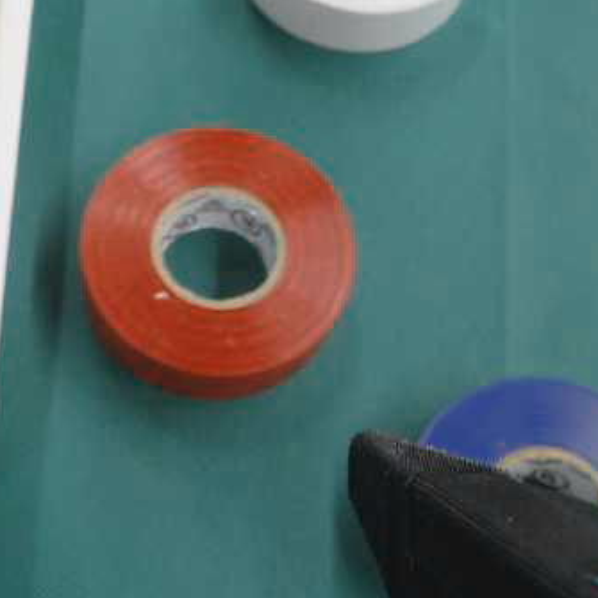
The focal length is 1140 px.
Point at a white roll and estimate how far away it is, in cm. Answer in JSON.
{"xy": [331, 16], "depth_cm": 33.7}
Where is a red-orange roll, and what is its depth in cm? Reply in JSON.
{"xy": [191, 181], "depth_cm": 31.2}
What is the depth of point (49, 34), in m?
0.348
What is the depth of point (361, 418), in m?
0.312
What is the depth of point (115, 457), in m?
0.304
